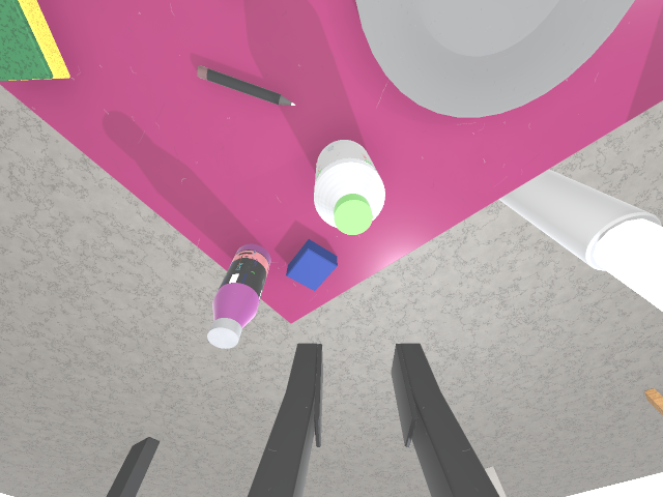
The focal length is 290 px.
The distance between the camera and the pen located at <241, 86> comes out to 28.2 centimetres.
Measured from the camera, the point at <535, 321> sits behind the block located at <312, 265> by 126.7 centimetres.
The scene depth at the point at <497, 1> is 25.7 centimetres.
